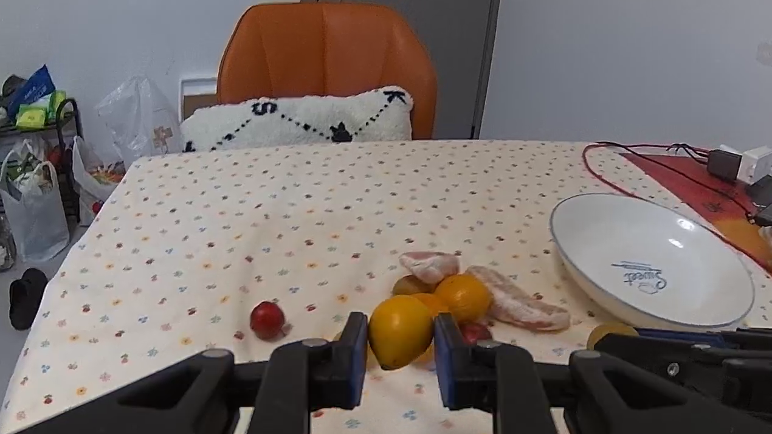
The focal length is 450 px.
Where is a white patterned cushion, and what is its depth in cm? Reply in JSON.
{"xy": [300, 121], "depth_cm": 83.6}
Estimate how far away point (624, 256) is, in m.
0.400
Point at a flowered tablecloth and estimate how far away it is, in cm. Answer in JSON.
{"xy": [288, 224], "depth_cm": 40.6}
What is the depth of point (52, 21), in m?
1.323
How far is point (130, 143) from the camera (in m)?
1.471
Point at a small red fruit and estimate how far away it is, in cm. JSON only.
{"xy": [268, 320], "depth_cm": 27.5}
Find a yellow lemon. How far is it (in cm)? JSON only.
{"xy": [400, 338], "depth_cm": 14.4}
